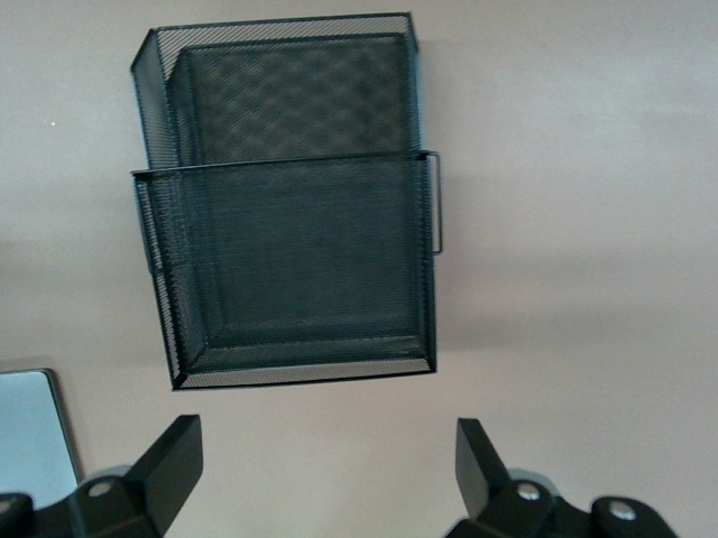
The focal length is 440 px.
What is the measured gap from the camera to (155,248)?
0.385m

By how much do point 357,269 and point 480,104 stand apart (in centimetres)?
23.6

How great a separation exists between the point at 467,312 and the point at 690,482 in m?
0.417

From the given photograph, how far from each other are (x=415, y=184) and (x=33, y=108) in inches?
17.42

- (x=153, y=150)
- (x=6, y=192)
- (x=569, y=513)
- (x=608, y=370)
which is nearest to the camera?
(x=569, y=513)

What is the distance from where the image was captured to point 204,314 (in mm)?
480

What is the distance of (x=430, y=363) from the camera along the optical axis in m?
0.407

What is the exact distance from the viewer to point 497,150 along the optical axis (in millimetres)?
503

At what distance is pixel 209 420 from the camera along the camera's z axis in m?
0.574

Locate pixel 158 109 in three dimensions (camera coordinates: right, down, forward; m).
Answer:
(-0.187, -0.149, 0.397)

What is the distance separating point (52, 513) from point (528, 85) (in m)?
0.538

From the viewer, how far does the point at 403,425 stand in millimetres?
580

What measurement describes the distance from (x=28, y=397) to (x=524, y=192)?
67.6cm

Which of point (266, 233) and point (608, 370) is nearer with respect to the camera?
point (266, 233)

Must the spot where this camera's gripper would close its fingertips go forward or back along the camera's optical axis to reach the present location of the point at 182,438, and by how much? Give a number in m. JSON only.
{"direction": "back", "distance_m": 0.031}

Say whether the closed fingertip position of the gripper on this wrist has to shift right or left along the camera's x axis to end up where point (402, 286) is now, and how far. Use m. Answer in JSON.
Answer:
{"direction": "right", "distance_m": 0.059}

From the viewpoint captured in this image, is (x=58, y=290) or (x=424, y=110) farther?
(x=58, y=290)

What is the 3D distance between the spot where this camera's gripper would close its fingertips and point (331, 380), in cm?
23.9

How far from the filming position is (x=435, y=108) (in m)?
0.492

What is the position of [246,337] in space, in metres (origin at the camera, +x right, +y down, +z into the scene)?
(-0.136, 0.079, 0.511)

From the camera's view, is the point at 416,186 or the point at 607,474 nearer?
the point at 416,186

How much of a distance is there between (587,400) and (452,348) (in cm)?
20.1

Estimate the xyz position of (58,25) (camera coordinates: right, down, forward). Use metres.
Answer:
(-0.328, -0.267, 0.467)

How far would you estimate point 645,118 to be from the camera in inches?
19.59

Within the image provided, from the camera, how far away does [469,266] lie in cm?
53.3

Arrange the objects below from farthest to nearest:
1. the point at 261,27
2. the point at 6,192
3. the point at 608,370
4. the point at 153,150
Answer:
the point at 608,370 > the point at 6,192 > the point at 261,27 > the point at 153,150

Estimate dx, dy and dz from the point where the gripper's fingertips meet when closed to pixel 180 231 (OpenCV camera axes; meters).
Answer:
(-0.165, -0.098, 0.254)
